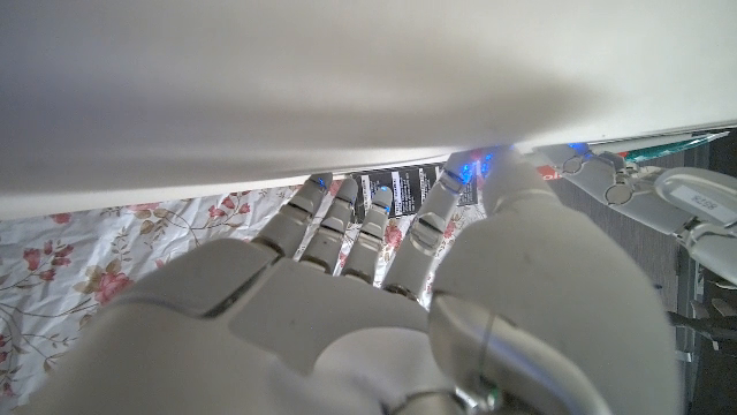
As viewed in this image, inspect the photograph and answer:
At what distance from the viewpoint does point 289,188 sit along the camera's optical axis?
58.8 centimetres

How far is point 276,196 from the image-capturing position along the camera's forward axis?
57.5cm

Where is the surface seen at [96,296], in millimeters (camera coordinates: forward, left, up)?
(431, 462, -124)

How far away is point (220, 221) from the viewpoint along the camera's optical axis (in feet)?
1.713

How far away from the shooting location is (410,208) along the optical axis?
0.248 meters

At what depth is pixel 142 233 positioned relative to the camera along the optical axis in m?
0.457

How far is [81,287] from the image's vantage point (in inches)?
16.60

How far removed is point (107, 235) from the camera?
1.424 feet

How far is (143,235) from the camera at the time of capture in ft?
1.504

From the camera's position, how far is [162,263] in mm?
475
